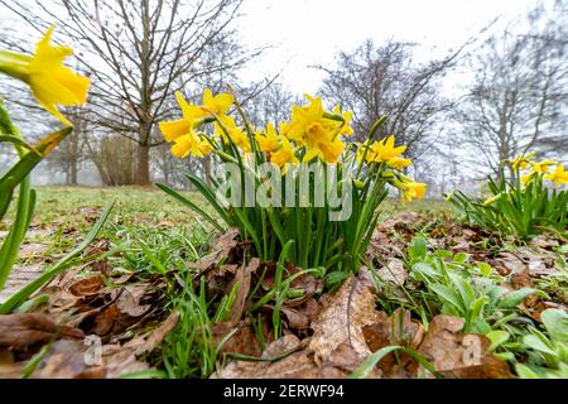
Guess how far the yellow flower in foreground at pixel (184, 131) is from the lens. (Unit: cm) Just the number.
34.3
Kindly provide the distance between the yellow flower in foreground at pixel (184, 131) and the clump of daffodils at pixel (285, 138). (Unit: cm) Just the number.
10.0
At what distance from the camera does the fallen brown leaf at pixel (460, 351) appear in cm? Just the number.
24.3
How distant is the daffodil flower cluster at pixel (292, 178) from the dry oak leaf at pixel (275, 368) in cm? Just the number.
18.9
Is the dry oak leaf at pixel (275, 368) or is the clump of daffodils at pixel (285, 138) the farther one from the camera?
clump of daffodils
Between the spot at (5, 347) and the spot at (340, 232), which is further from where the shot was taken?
spot at (340, 232)
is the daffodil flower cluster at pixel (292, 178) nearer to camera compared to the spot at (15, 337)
Nope.
